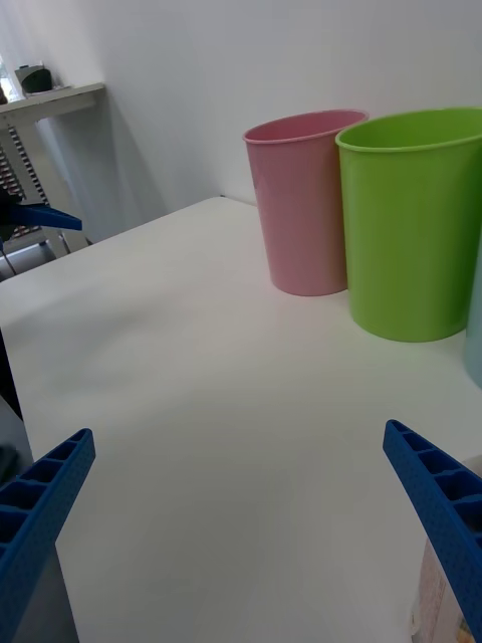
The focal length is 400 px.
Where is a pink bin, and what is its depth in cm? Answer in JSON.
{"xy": [302, 211], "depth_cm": 50.9}
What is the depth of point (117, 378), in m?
0.514
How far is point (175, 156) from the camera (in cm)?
118.8
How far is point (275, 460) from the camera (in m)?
0.368
